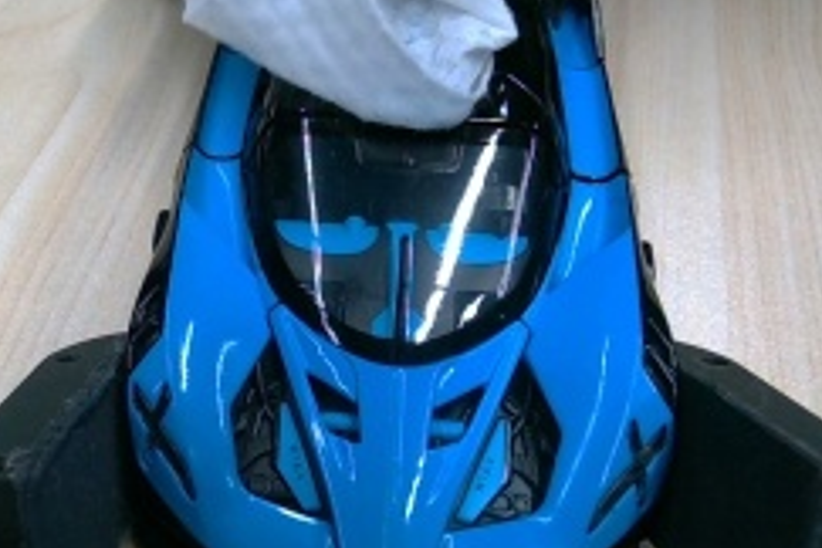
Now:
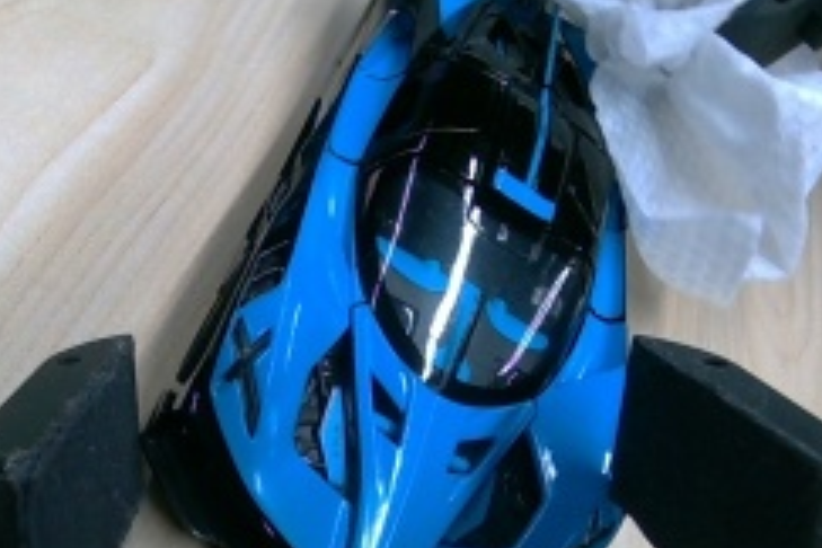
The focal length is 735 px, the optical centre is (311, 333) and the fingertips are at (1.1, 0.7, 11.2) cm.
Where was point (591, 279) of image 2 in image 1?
[563, 145]
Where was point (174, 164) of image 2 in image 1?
[119, 178]
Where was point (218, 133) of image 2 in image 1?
[158, 132]
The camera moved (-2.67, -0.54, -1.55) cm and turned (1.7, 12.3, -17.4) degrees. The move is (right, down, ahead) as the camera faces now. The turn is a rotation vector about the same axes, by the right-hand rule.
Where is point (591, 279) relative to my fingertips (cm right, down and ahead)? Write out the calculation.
In image 1: (563, 145)
Lens distortion: small
With the camera's turn undone = (563, 145) rotated by (-1.7, -12.3, 17.4) degrees = (436, 233)
Parallax in x = 436 - 591 = -155 px
Pixels from centre = 436 - 311 = 125 px
Depth = (focal length × move right - pixels from centre × move ahead) / parallax = (735 × (-2.67) - 125 × (-1.55)) / (-155) = (-1962.45 - (-193.75)) / (-155) = -1768.7 / (-155) = 11.4 cm
Right of the camera = (x - centre x) × depth / focal length = (591 - 311) × 11.4 / 735 = 4.3 cm
Down from the camera = (y - centre y) × depth / focal length = (279 - 333) × 11.4 / 735 = -0.8 cm
Offset = (right, down, depth) - fingertips = (4.3, -0.8, 11.4) - (1.1, 0.7, 11.2) = (3.2, -1.5, 0.2) cm
Between the fingers? maybe
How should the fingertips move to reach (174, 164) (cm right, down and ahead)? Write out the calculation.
In image 1: (119, 178)
Lens distortion: small
With the camera's turn undone = (119, 178) rotated by (-1.7, -12.3, 17.4) degrees = (0, 111)
Parallax in x = 0 - 174 = -174 px
Pixels from centre = 0 - 311 = -311 px
Depth = (focal length × move right - pixels from centre × move ahead) / parallax = (735 × (-2.67) - (-311) × (-1.55)) / (-174) = (-1962.45 - 482.05) / (-174) = -2444.5 / (-174) = 14.0 cm
Right of the camera = (x - centre x) × depth / focal length = (174 - 311) × 14.0 / 735 = -2.6 cm
Down from the camera = (y - centre y) × depth / focal length = (164 - 333) × 14.0 / 735 = -3.2 cm
Offset = (right, down, depth) - fingertips = (-2.6, -3.2, 14.0) - (1.1, 0.7, 11.2) = (-3.7, -3.9, 2.8) cm
Between the fingers? no
